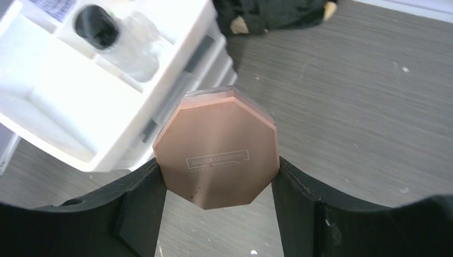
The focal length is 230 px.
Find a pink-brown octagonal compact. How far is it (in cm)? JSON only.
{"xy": [217, 152], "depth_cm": 11.5}
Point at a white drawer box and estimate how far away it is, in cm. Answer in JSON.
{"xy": [80, 107], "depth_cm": 27.7}
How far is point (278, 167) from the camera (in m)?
0.12
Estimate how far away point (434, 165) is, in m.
0.37
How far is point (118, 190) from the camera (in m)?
0.09
